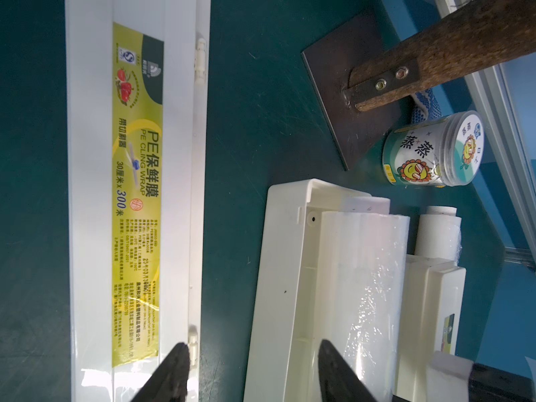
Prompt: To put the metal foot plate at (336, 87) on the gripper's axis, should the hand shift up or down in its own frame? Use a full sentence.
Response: In the gripper's frame, pointing straight at the metal foot plate at (336, 87) requires the gripper to move up.

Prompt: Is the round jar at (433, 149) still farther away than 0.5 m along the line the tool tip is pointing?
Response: Nope.

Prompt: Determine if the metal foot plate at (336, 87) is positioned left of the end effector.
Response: Nope.

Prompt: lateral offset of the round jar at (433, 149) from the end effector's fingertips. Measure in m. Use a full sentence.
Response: Lining my fingers up with the round jar at (433, 149) takes a sideways move of 0.219 m right.

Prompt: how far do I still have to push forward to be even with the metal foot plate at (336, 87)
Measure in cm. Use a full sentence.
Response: The gripper's remaining advance to be level with the metal foot plate at (336, 87) is 24.2 cm.

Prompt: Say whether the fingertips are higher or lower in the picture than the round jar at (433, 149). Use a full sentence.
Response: The fingertips are lower in the picture.

